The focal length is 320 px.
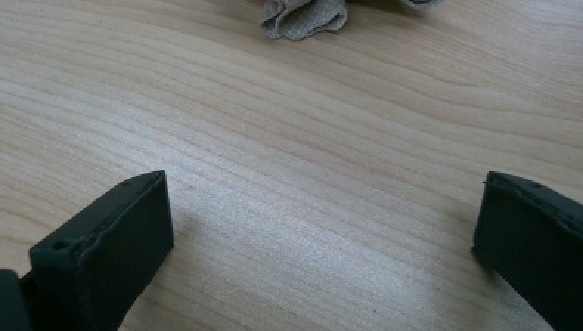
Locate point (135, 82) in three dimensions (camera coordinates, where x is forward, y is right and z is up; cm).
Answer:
(12.5, -6.1, 3.3)

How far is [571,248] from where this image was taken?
0.06 meters

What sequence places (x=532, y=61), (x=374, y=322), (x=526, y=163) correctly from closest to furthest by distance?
(x=374, y=322) → (x=526, y=163) → (x=532, y=61)

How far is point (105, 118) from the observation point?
0.384ft

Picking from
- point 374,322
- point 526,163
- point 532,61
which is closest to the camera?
point 374,322

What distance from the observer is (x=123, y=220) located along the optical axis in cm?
6.1

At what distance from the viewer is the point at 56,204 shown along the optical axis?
10.3 centimetres

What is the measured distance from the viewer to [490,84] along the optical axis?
121 mm

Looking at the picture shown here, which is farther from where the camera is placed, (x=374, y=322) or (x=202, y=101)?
(x=202, y=101)

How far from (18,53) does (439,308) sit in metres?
0.18

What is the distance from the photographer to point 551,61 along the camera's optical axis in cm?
12.6

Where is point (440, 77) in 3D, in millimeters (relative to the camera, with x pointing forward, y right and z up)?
(123, 58, 34)

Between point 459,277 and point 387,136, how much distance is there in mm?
49

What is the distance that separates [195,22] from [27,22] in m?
0.07

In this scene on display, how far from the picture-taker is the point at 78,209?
0.10 m

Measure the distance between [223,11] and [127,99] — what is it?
0.191 feet

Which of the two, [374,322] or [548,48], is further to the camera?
[548,48]

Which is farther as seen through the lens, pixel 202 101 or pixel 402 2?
pixel 402 2

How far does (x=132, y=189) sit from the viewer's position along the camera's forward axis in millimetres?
69

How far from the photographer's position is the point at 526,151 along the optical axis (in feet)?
0.35

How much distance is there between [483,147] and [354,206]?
0.166 feet

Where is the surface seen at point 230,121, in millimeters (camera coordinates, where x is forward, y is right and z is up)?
(115, -22, 16)

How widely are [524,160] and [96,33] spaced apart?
17.4 cm
